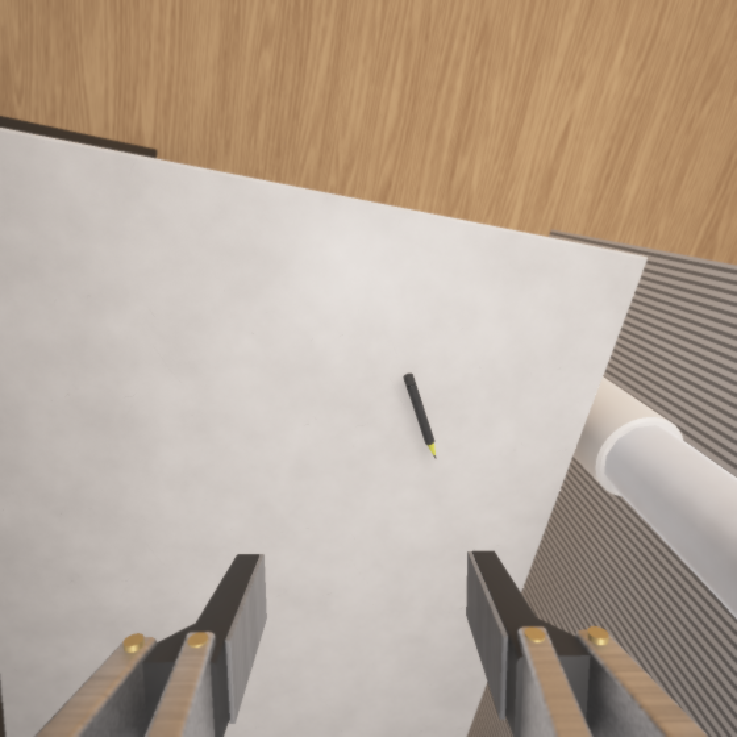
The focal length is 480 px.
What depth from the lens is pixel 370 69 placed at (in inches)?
44.77

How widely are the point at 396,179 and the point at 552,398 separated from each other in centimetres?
92.6

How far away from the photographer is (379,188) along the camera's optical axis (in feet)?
4.046

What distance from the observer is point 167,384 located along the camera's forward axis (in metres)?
0.420

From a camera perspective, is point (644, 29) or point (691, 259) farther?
point (644, 29)

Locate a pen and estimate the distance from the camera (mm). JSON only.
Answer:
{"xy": [420, 411], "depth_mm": 442}

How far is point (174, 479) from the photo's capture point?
453 millimetres

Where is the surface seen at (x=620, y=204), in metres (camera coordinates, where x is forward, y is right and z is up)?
(1.308, 0.680, 0.442)

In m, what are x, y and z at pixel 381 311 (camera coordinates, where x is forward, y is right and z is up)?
(0.415, 0.011, 0.049)

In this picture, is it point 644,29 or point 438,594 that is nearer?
point 438,594

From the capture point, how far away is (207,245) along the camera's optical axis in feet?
1.255

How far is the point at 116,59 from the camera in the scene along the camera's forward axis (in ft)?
3.551

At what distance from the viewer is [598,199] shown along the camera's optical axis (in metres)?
1.297

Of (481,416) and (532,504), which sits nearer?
(481,416)

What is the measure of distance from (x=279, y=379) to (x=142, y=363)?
0.115 m

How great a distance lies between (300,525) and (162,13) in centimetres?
116.2

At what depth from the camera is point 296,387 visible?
43.3 centimetres

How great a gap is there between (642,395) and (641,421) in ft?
1.613
